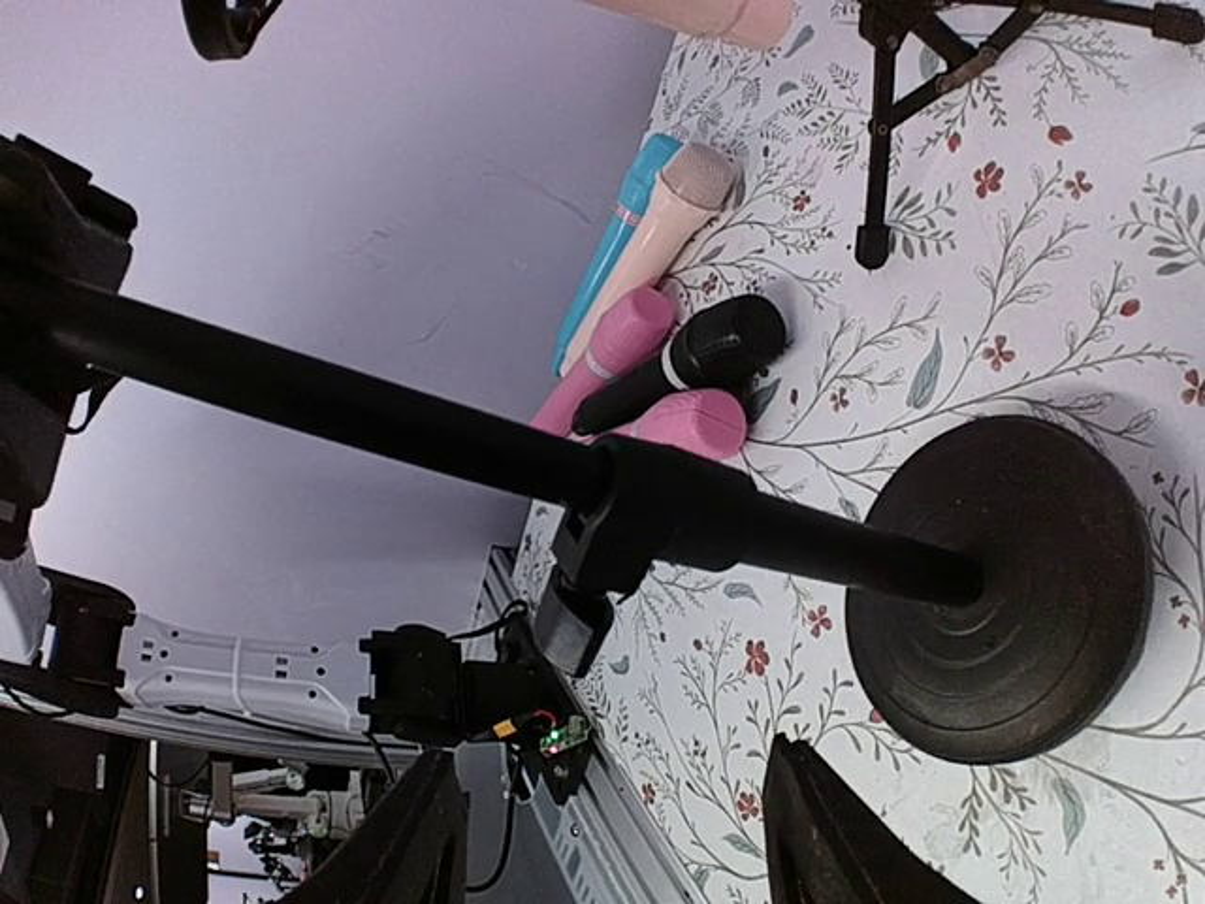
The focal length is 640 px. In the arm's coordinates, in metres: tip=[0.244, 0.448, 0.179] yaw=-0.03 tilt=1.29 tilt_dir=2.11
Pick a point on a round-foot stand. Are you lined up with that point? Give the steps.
Round-foot stand: pixel (993, 678)
Going straight down, the gripper lands at: (1019, 721)
Offset right in the picture ~ -0.007 m
Offset up in the picture ~ 0.015 m
Picture right, in the arm's axes = (cos(yaw), sin(yaw)) = (cos(-0.03), sin(-0.03)) = (1.000, -0.030)
Picture up, in the arm's axes = (-sin(yaw), cos(yaw)) = (0.030, 1.000)
Move = offset right * picture right + offset up * picture up = -0.007 * (1.000, -0.030) + 0.015 * (0.030, 1.000) = (-0.007, 0.015) m
Target = tip + move = (0.244, 0.448) + (-0.007, 0.015) = (0.237, 0.463) m
Distance to move = sqrt((-0.007)**2 + 0.015**2) = 0.017 m
Lined up (within 0.02 m)? 0.017 < 0.02, so yes
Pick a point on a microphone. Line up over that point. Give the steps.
Microphone: pixel (729, 339)
Going straight down, the gripper lands at: (1019, 721)
Offset right in the picture ~ -0.097 m
Offset up in the picture ~ 0.197 m
Picture right, in the arm's axes = (cos(yaw), sin(yaw)) = (cos(-0.03), sin(-0.03)) = (1.000, -0.030)
Picture up, in the arm's axes = (-sin(yaw), cos(yaw)) = (0.030, 1.000)
Move = offset right * picture right + offset up * picture up = -0.097 * (1.000, -0.030) + 0.197 * (0.030, 1.000) = (-0.091, 0.200) m
Target = tip + move = (0.244, 0.448) + (-0.091, 0.200) = (0.153, 0.648) m
Distance to move = sqrt((-0.091)**2 + 0.200**2) = 0.220 m
Lined up already (within 0.02 m)? 0.220 >= 0.02, so no
